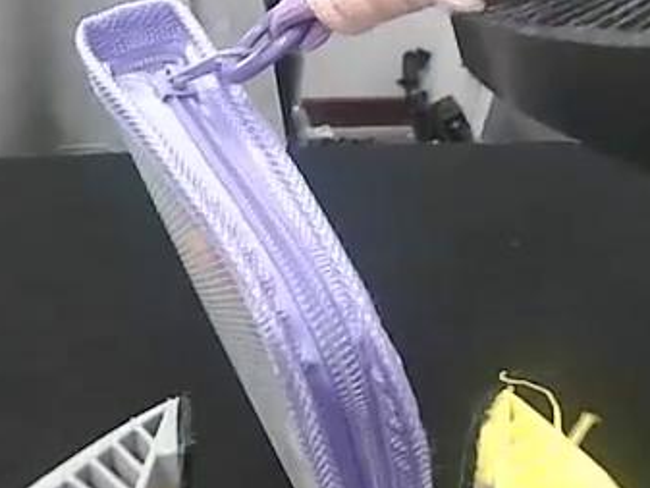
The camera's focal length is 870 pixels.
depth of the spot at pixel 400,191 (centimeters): 55
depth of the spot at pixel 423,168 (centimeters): 58
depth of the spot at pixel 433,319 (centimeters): 46
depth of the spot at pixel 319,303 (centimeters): 15
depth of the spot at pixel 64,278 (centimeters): 46
